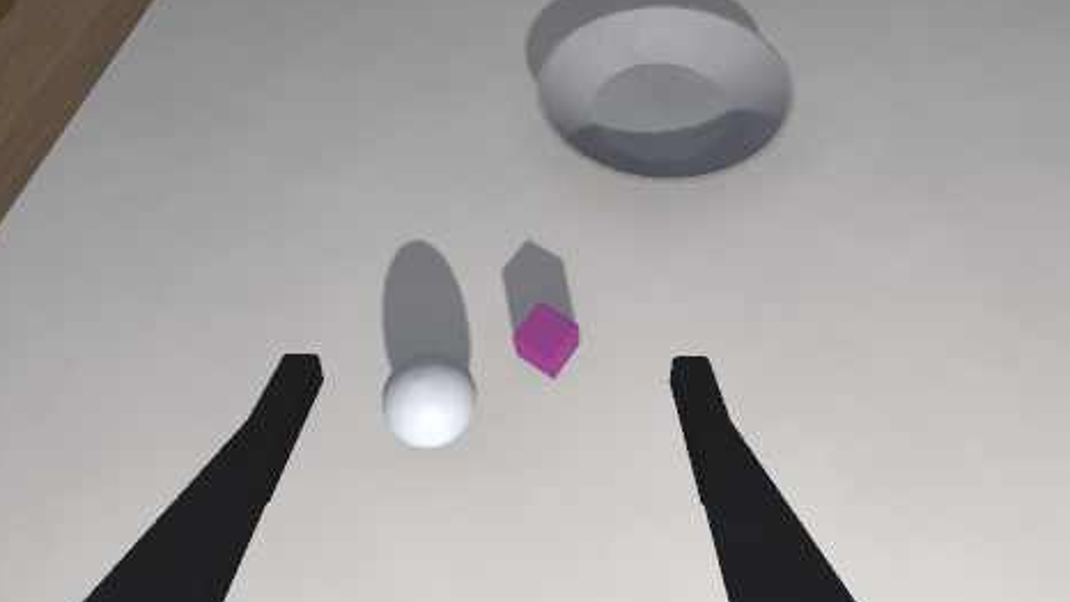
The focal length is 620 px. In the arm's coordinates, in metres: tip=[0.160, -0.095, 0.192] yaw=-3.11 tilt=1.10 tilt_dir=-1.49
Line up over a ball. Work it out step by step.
Ball: pixel (430, 398)
Where the gripper would land if lowered straight down: (541, 492)
Error right in the picture: about -0.041 m
Error up in the picture: about 0.027 m
Picture right, in the arm's axes = (cos(yaw), sin(yaw)) = (cos(-3.11), sin(-3.11)) = (-1.000, -0.032)
Picture up, in the arm's axes = (-sin(yaw), cos(yaw)) = (0.032, -1.000)
Move = error right * picture right + error up * picture up = -0.041 * (-1.000, -0.032) + 0.027 * (0.032, -1.000) = (0.042, -0.026) m
New position = tip + move = (0.160, -0.095) + (0.042, -0.026) = (0.202, -0.121) m
Distance to move = sqrt(0.042^2 + (-0.026)^2) = 0.049 m
Lined up before the move (within 0.02 m)? 0.049 >= 0.02, so no
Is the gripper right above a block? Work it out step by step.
Block: pixel (547, 341)
Where the gripper would land if lowered straight down: (541, 492)
Error right in the picture: about 0.005 m
Error up in the picture: about 0.058 m
Picture right, in the arm's axes = (cos(yaw), sin(yaw)) = (cos(-3.11), sin(-3.11)) = (-1.000, -0.032)
Picture up, in the arm's axes = (-sin(yaw), cos(yaw)) = (0.032, -1.000)
Move = error right * picture right + error up * picture up = 0.005 * (-1.000, -0.032) + 0.058 * (0.032, -1.000) = (-0.003, -0.058) m
New position = tip + move = (0.160, -0.095) + (-0.003, -0.058) = (0.157, -0.153) m
Distance to move = sqrt((-0.003)^2 + (-0.058)^2) = 0.058 m
Lined up (within 0.02 m)? 0.058 >= 0.02, so no
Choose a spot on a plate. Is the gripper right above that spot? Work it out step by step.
Plate: pixel (664, 93)
Where the gripper would land if lowered straight down: (541, 492)
Error right in the picture: about 0.075 m
Error up in the picture: about 0.228 m
Picture right, in the arm's axes = (cos(yaw), sin(yaw)) = (cos(-3.11), sin(-3.11)) = (-1.000, -0.032)
Picture up, in the arm's axes = (-sin(yaw), cos(yaw)) = (0.032, -1.000)
Move = error right * picture right + error up * picture up = 0.075 * (-1.000, -0.032) + 0.228 * (0.032, -1.000) = (-0.068, -0.230) m
New position = tip + move = (0.160, -0.095) + (-0.068, -0.230) = (0.092, -0.325) m
Distance to move = sqrt((-0.068)^2 + (-0.230)^2) = 0.240 m
Lined up (within 0.02 m)? 0.240 >= 0.02, so no
